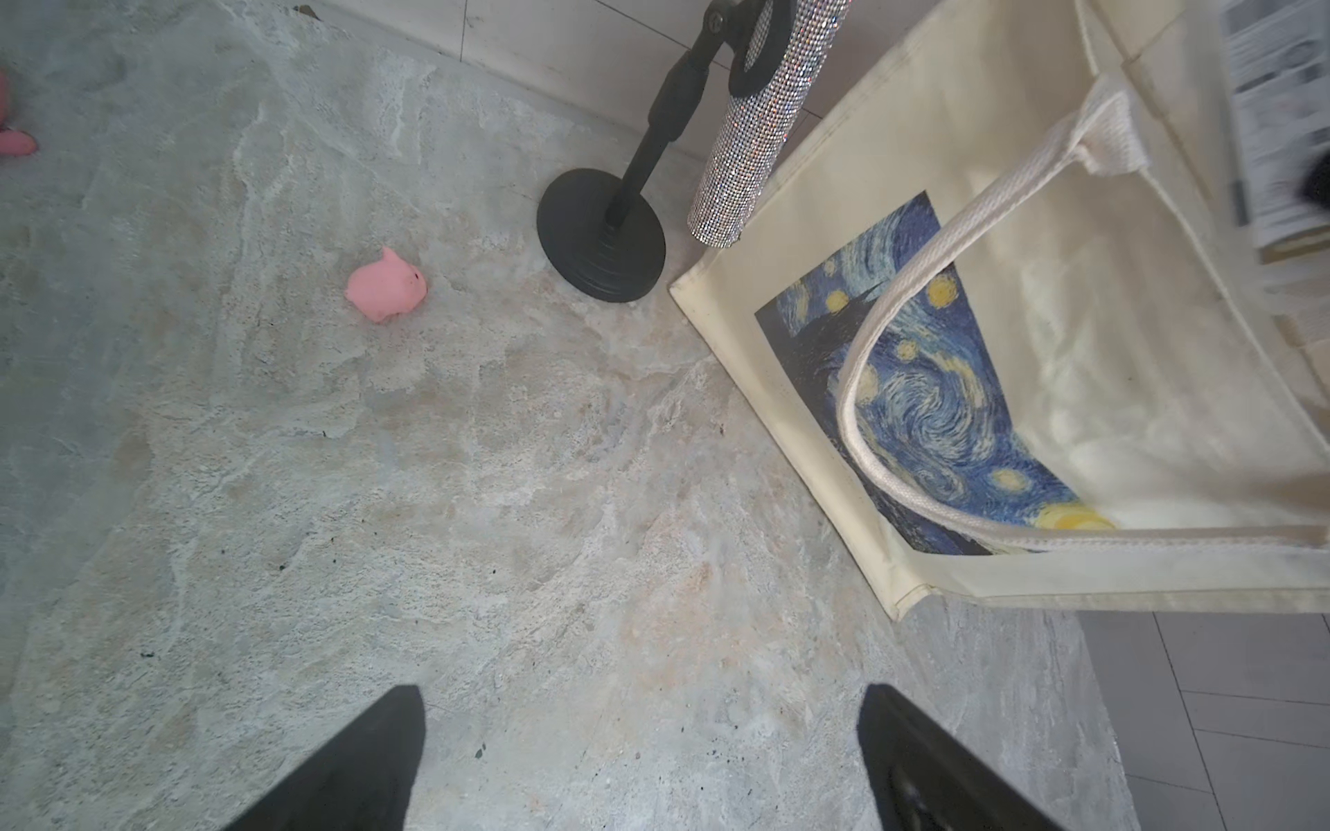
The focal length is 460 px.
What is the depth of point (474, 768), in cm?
25.4
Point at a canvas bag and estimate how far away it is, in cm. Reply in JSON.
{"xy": [1087, 434], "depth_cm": 21.6}
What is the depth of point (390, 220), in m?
0.320
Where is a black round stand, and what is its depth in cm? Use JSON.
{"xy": [612, 261], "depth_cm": 37.5}
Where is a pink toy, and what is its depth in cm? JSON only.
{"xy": [385, 287], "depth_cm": 28.5}
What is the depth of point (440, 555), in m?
0.277
